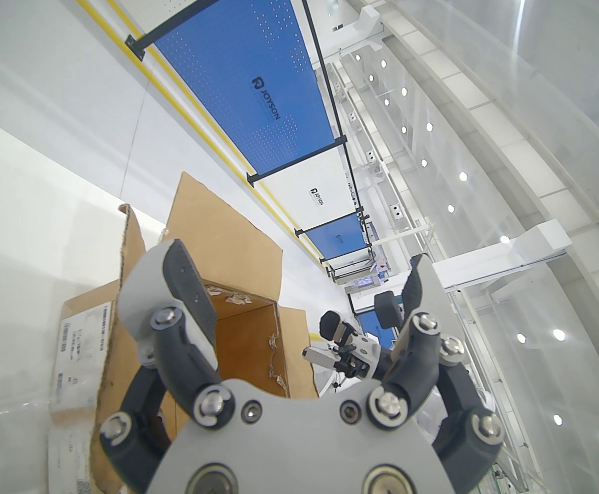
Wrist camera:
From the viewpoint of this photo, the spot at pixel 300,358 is 52 cm away.
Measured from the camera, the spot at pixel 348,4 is 687 cm away.
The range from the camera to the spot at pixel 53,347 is 26 cm.
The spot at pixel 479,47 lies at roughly 514 cm from the camera.
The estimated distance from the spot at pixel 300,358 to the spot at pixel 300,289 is 271 cm.
